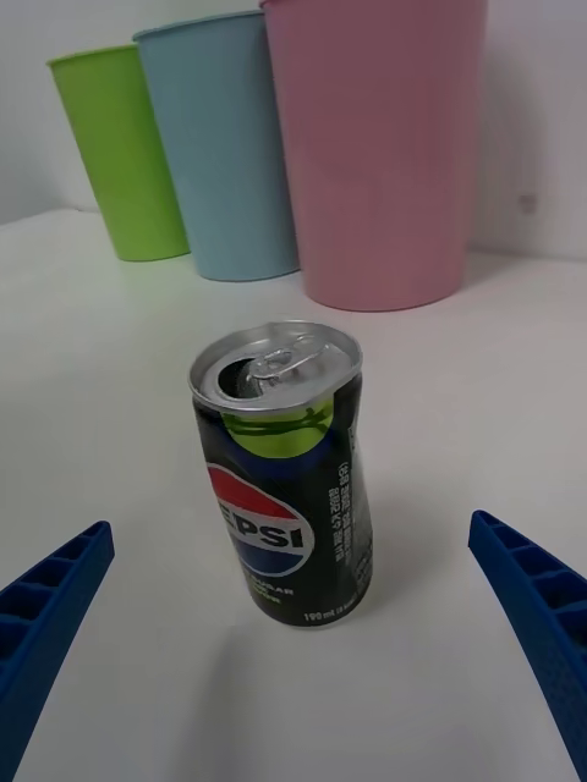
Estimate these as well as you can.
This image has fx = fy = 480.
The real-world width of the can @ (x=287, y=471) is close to 4.7 cm.
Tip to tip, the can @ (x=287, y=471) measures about 11.1 cm.
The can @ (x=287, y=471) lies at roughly 13.2 cm from the camera.
